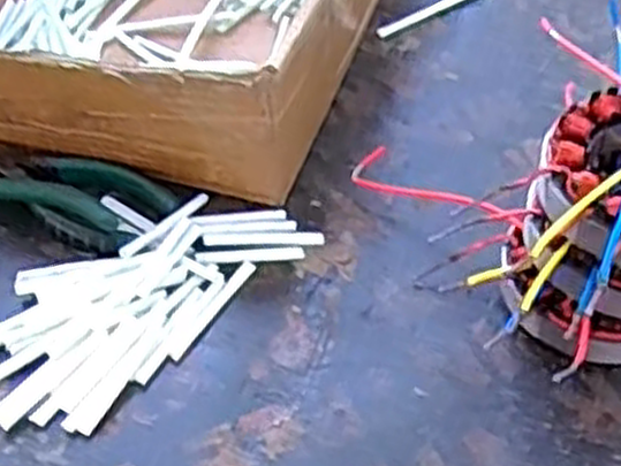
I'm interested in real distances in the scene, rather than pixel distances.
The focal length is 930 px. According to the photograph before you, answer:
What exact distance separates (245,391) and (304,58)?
0.166 meters

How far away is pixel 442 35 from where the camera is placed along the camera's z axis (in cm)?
58.4

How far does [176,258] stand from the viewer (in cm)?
46.0

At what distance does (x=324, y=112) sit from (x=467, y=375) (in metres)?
0.185

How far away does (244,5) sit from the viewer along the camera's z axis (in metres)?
0.598

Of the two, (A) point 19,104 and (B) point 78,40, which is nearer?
(A) point 19,104

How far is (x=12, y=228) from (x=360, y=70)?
225 millimetres

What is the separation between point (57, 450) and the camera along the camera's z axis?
1.329 ft

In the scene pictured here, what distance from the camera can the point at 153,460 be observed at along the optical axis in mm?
401

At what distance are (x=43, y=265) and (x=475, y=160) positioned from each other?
239mm

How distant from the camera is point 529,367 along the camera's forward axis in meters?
0.420

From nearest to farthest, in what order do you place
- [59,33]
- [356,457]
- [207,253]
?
[356,457], [207,253], [59,33]

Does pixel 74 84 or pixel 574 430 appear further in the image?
pixel 74 84

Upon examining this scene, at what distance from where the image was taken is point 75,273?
458 millimetres

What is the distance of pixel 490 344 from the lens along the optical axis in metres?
0.430

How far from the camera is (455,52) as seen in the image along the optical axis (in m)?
0.571

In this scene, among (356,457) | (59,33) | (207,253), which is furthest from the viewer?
(59,33)

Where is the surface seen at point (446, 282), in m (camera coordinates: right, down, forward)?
(0.066, 0.024, 0.453)

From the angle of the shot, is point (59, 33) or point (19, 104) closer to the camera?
point (19, 104)

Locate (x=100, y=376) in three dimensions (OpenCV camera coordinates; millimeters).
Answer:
(-96, 66, 423)

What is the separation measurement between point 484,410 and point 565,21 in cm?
28.9

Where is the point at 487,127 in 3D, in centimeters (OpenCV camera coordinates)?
(10.1, -6.1, 53.0)
